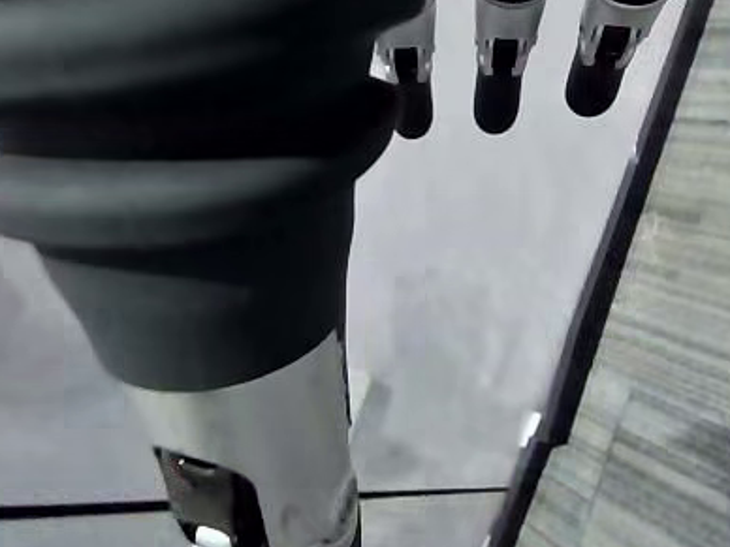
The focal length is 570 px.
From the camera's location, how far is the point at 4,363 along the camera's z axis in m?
0.312

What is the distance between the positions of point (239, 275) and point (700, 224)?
2.299ft

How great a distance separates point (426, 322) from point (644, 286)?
322 millimetres

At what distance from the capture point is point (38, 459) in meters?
0.338

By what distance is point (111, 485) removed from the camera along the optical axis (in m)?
0.370

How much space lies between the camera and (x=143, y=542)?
39.5 centimetres

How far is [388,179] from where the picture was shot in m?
0.434

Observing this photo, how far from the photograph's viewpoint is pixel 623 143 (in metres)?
0.641

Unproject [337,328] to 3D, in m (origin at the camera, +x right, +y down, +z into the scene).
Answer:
(-0.003, 0.006, 0.069)

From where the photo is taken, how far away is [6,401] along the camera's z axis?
0.319 meters

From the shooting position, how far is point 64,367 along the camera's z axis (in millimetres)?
332

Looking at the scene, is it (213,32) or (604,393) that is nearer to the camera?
(213,32)

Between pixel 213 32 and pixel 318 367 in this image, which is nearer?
pixel 213 32

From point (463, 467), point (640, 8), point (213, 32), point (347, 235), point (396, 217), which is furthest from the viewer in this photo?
point (463, 467)

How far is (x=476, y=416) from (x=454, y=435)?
34mm

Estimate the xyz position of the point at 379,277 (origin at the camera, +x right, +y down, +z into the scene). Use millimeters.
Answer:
(12, 3, 455)

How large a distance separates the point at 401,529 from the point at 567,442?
0.800 ft

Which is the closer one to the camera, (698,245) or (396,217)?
(396,217)

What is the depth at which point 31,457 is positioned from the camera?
1.101 feet

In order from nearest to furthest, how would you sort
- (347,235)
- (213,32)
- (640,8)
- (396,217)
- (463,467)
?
(213,32)
(347,235)
(640,8)
(396,217)
(463,467)

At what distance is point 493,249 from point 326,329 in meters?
0.489

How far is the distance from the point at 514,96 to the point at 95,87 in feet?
0.476

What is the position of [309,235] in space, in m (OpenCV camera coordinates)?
(-0.005, -0.004, 0.057)
